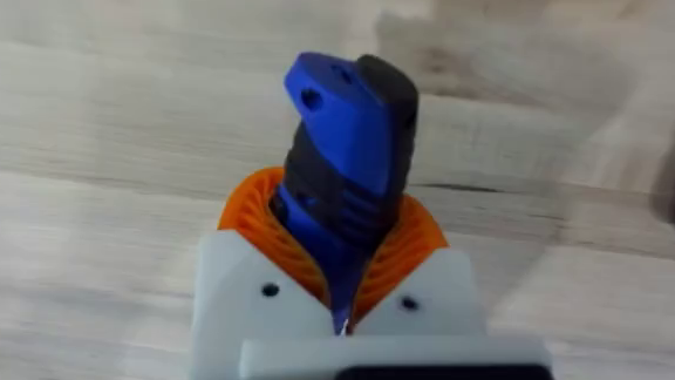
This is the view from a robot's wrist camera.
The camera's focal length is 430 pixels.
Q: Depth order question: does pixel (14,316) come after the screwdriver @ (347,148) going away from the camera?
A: Yep.
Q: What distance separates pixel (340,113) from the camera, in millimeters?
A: 162 mm.
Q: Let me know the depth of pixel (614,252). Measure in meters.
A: 0.304 m.
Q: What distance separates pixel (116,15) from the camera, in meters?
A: 0.263 m.
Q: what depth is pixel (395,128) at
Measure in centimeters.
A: 16.2 cm.
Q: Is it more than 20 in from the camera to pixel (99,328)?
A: Nope.
